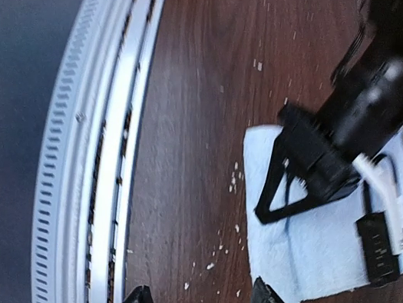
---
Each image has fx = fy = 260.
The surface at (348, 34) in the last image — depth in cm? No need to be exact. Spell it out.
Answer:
twenty-eight centimetres
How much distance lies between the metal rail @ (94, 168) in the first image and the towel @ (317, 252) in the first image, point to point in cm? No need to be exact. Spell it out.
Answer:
twenty-five centimetres
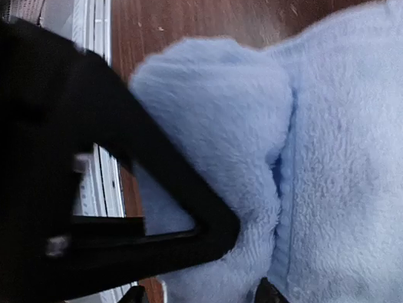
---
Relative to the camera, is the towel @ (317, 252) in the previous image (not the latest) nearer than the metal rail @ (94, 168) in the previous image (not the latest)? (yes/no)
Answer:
yes
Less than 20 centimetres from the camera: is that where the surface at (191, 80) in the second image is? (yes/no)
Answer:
yes
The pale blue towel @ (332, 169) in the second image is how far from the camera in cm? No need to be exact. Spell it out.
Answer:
ten centimetres
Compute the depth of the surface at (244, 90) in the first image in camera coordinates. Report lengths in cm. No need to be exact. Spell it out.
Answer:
twenty-seven centimetres
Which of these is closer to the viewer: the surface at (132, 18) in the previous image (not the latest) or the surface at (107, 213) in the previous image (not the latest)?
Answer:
the surface at (107, 213) in the previous image (not the latest)
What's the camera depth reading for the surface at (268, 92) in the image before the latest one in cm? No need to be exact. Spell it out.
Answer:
twenty-seven centimetres
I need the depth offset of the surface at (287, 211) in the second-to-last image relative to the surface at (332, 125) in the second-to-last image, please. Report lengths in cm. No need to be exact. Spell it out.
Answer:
four centimetres
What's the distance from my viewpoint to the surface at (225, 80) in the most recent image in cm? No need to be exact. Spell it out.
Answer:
nine centimetres
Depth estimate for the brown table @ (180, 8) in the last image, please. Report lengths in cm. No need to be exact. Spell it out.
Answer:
sixteen centimetres
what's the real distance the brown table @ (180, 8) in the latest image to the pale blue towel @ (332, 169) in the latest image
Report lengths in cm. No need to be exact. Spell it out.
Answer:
fourteen centimetres
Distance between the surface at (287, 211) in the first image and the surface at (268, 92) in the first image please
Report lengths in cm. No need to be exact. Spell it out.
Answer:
thirteen centimetres
